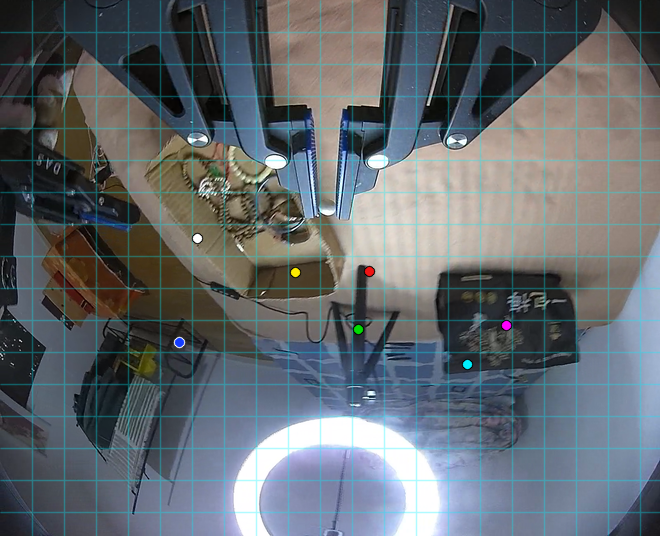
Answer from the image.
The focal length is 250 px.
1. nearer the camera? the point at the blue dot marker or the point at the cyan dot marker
point at the cyan dot marker
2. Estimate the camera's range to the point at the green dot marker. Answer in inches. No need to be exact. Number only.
14
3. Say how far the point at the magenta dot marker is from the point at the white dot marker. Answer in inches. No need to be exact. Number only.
18
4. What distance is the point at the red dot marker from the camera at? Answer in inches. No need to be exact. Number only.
15
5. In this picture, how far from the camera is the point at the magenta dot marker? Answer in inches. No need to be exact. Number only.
11
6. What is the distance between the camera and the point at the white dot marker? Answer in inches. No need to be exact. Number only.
13
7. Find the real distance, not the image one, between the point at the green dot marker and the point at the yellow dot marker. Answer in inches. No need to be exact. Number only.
5
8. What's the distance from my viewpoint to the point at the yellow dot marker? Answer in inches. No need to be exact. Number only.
15
